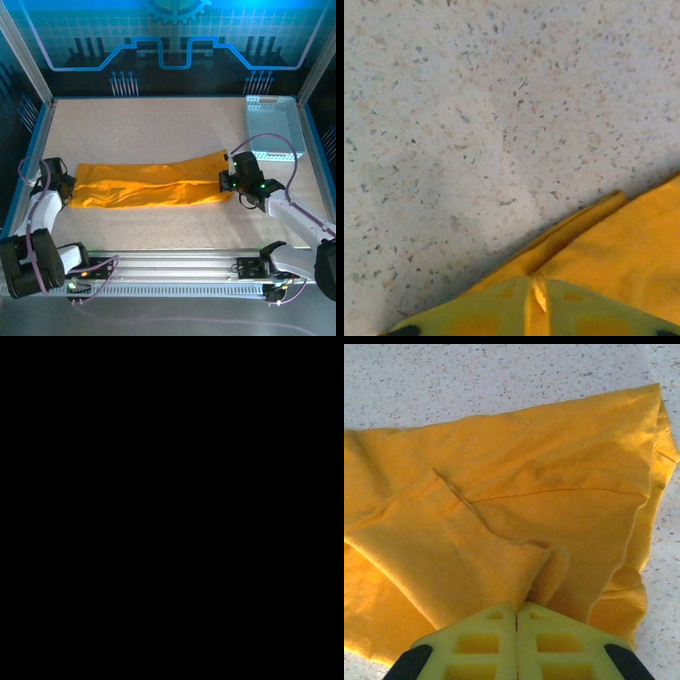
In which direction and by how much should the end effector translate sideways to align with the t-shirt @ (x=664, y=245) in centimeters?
About 6.5 cm to the right, I think.
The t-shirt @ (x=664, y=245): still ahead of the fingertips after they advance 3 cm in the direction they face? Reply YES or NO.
YES.
